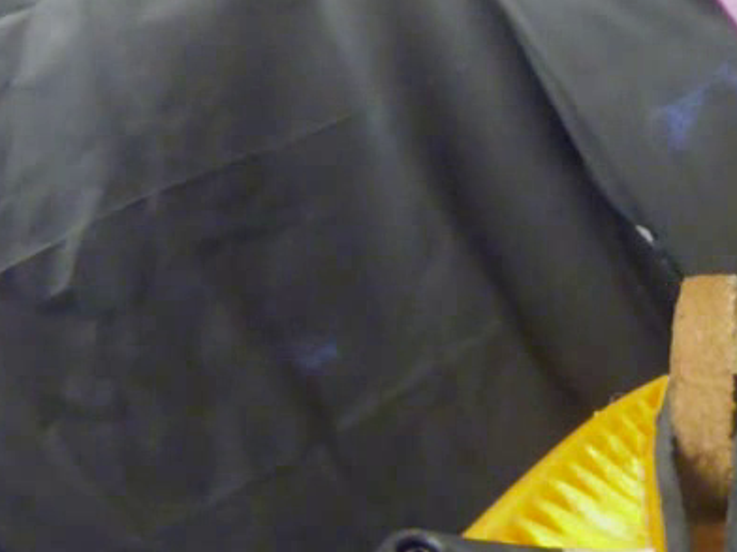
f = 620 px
Operator: Say the depth of the surface at (446,145).
Robot: ~904 mm
Operator: Report the depth value at the surface at (510,453).
Robot: ~793 mm
Operator: What's the depth of the surface at (418,119) in this frame?
Robot: ~902 mm
